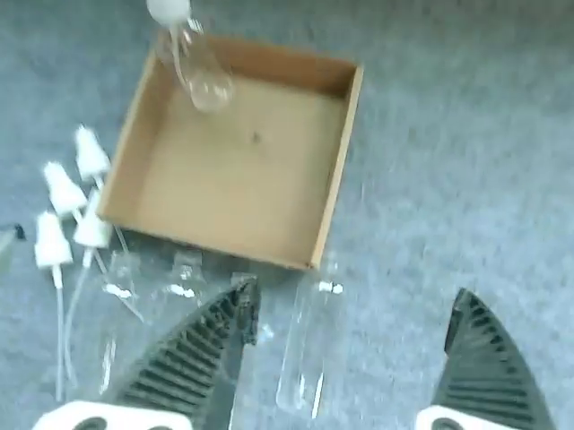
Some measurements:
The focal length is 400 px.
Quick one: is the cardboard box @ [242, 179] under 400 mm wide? yes
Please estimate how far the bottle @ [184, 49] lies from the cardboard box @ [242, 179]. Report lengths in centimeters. about 10.0 cm
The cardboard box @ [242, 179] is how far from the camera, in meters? about 0.309 m
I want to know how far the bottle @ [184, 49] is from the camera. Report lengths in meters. about 0.248 m
